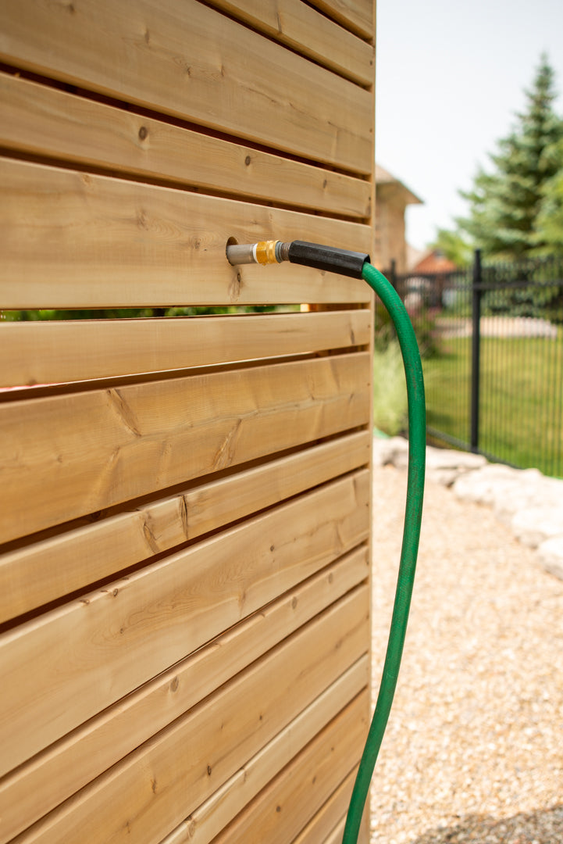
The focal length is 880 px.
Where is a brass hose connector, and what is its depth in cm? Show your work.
Position in the image: (257, 252)
Edges: (226, 253), (287, 251)
Size in pixels = √((287 - 226)² + (253 - 251)²) = 61 px
Actual size ≈ 8.2 cm
Distance = focal length × actual size / size in pixels = 880 × 8.2 / 61 = 118.3 cm
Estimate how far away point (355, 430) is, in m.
1.655
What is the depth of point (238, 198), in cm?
126.8
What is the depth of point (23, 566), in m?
0.953
